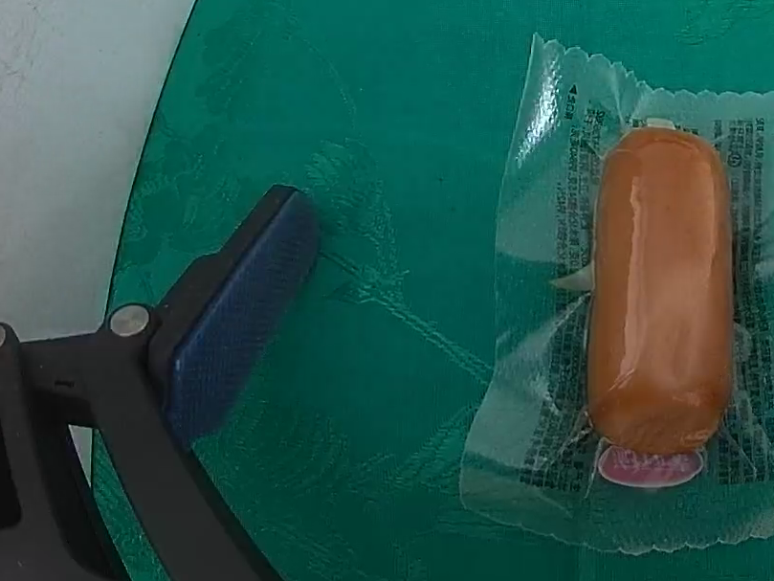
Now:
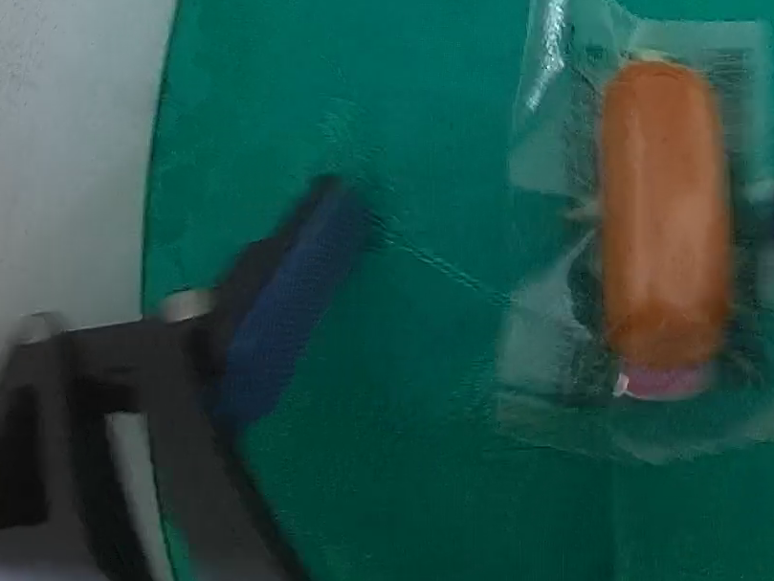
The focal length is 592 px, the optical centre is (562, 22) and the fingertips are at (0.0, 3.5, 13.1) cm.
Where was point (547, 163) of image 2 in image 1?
[538, 229]
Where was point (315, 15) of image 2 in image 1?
[316, 58]
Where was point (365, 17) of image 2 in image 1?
[366, 65]
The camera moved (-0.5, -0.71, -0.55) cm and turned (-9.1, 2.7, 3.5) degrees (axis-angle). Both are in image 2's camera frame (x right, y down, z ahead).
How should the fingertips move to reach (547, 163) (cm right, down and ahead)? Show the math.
Match in image 1: (538, 229)
Lens distortion: too large to triangulate
Estimated depth ~ 12.3 cm
Right of the camera = (x - centre x) * depth / focal length = (547 - 562) * 12.3 / 592 = -0.3 cm
Down from the camera = (y - centre y) * depth / focal length = (163 - 22) * 12.3 / 592 = 2.9 cm
Offset = (right, down, depth) - fingertips = (-0.3, 2.9, 12.3) - (0.0, 3.5, 13.1) = (-0.3, -0.6, -0.8) cm
Between the fingers? yes
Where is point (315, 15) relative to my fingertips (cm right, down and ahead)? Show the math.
Match in image 1: (316, 58)
Lens distortion: too large to triangulate
Estimated depth ~ 14.0 cm
Right of the camera ~ -6.3 cm
Down from the camera ~ -0.2 cm
Offset = (right, down, depth) - fingertips = (-6.3, -0.2, 14.0) - (0.0, 3.5, 13.1) = (-6.3, -3.7, 0.9) cm
Between the fingers? no
